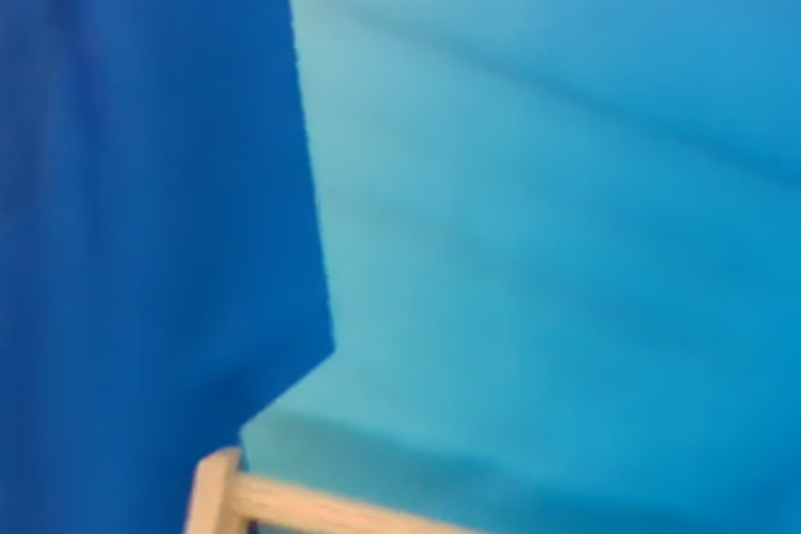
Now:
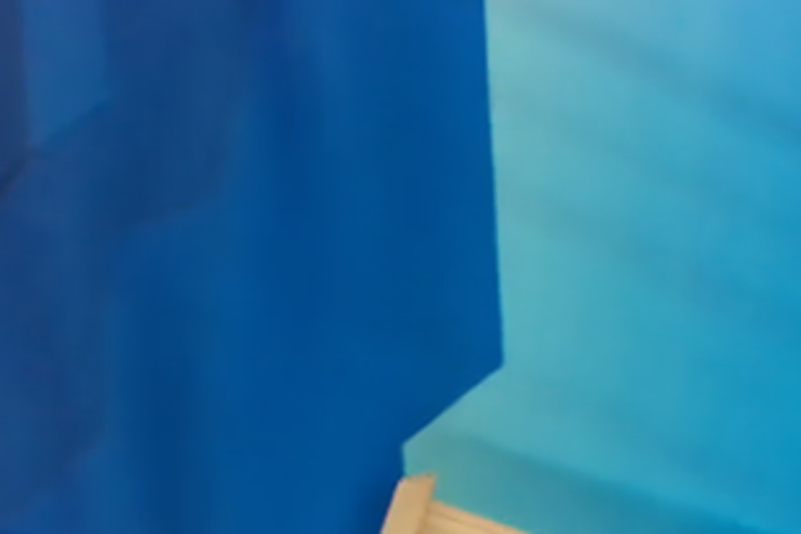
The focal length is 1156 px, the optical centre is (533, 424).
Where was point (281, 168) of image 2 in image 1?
[94, 169]
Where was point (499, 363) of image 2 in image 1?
[330, 350]
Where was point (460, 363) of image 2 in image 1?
[289, 351]
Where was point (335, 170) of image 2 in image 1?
[147, 168]
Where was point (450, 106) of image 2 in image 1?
[253, 97]
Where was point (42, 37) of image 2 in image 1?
out of view
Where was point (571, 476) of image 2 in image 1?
[408, 457]
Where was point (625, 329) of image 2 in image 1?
[447, 308]
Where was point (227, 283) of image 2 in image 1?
[54, 286]
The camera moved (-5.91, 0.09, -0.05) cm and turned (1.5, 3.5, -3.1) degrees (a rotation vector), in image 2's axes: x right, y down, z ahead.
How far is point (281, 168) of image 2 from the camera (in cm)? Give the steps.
Same point in image 1: (94, 169)
Lens distortion: small
Without the rotation = (94, 169) rotated by (-1.5, -3.5, 3.1) degrees = (28, 169)
Disparity in x = 28 − 281 = -253 px
Pixels from centre = 28 − 533 = -505 px
Depth = (focal length × move right − pixels from centre × move ahead) ÷ disparity = (1156 × (-5.91) − (-505) × (-0.05)) ÷ (-253) = (-6831.96 − 25.25) ÷ (-253) = -6857.21 ÷ (-253) = 27.1 cm
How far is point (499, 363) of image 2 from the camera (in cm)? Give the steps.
Same point in image 1: (330, 350)
Lens distortion: small
Without the rotation = (330, 350) rotated by (-1.5, -3.5, 3.1) degrees = (260, 367)
Disparity in x = 260 − 499 = -239 px
Pixels from centre = 260 − 533 = -273 px
Depth = (focal length × move right − pixels from centre × move ahead) ÷ disparity = (1156 × (-5.91) − (-273) × (-0.05)) ÷ (-239) = (-6831.96 − 13.65) ÷ (-239) = -6845.61 ÷ (-239) = 28.6 cm
